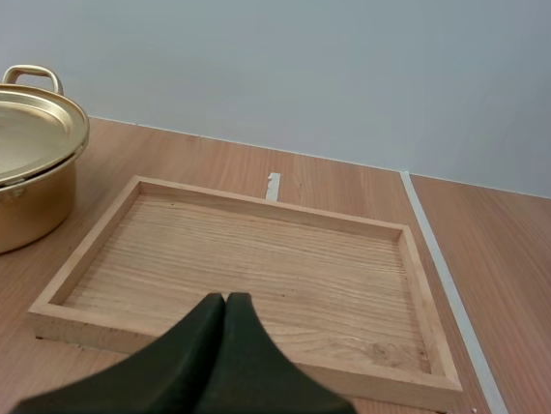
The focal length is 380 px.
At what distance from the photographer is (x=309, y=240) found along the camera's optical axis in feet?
1.09

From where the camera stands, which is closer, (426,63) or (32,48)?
(426,63)

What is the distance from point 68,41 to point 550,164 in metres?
0.59

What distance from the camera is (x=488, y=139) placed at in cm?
45.0

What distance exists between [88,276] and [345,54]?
13.03 inches

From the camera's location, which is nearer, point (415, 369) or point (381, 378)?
point (381, 378)

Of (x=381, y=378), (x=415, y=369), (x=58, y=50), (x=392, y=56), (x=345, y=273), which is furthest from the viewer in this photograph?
(x=58, y=50)

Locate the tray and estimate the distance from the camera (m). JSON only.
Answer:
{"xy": [84, 262], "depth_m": 0.260}

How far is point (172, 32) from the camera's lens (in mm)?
407

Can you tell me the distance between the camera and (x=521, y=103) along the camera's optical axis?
1.377 ft

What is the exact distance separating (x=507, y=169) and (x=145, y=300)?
1.484 feet

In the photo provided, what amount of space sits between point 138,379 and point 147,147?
41.1cm

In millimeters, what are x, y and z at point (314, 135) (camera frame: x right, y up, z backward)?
(49, 89, -468)

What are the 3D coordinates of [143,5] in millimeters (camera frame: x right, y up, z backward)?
(-140, 214, -392)

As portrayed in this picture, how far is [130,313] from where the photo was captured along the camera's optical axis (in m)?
0.24

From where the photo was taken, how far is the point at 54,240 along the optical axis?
29.6cm

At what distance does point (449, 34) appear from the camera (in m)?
0.38

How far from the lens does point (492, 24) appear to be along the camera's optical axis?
0.37 m
